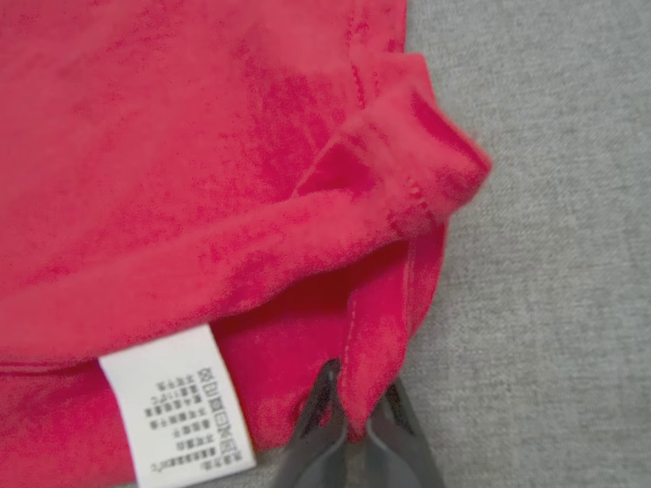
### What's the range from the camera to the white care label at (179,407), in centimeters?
About 8.6 cm from the camera.

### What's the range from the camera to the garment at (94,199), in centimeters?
About 12.9 cm from the camera.

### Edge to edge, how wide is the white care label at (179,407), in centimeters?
My estimate is 2.4 cm.

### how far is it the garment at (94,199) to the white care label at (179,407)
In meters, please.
About 0.079 m, straight-line.

